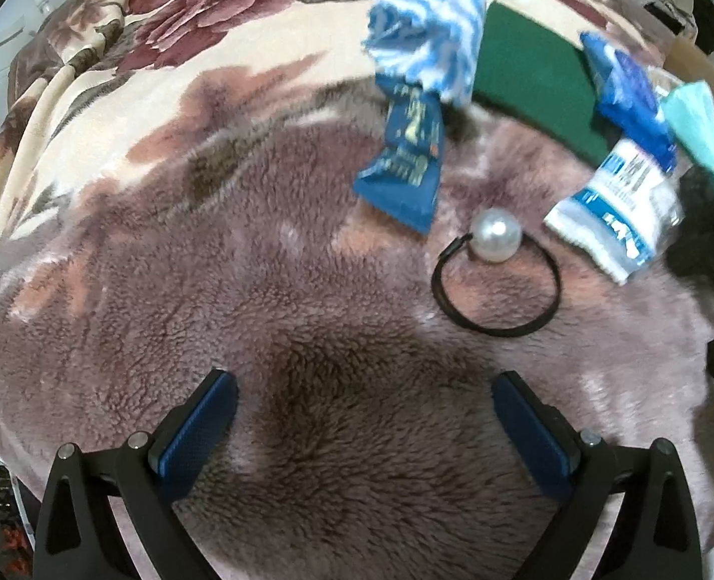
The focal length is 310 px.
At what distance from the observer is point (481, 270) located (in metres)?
0.112

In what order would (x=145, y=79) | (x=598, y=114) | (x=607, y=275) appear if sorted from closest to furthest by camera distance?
(x=607, y=275)
(x=598, y=114)
(x=145, y=79)

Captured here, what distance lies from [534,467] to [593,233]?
3.93 inches

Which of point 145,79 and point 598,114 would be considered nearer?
point 598,114

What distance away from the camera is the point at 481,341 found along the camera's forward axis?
10.0cm

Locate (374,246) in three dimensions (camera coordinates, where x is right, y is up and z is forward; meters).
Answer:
(0.007, 0.017, 0.120)

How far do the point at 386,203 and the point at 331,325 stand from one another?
5.2 centimetres

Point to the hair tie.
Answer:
(496, 280)

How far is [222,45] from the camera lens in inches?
9.78

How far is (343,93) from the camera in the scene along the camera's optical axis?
14.3 cm

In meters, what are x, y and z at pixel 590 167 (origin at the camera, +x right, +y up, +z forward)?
(0.128, 0.068, 0.123)

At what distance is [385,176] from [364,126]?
1.53 inches

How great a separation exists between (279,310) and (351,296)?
0.028m

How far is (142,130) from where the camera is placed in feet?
0.583

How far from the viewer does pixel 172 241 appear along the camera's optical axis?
0.130m

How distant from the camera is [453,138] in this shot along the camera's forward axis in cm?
13.3

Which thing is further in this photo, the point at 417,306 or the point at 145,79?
the point at 145,79

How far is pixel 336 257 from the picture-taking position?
0.394ft
